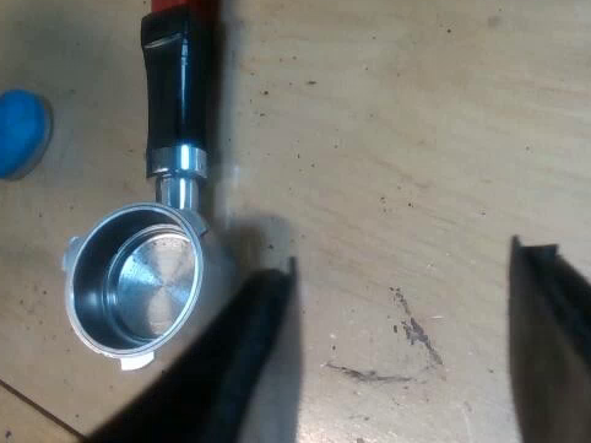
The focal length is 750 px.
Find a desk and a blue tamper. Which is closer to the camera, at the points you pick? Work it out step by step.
Desk: at (476, 98), depth ≈ 28.1 cm
Blue tamper: at (11, 133), depth ≈ 39.7 cm
Compare the depths: 28.1 < 39.7
Closer to the camera: desk
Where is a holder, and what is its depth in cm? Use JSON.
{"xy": [137, 277], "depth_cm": 30.4}
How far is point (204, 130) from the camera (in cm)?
33.6
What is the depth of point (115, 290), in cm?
30.2
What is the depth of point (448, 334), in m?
0.255
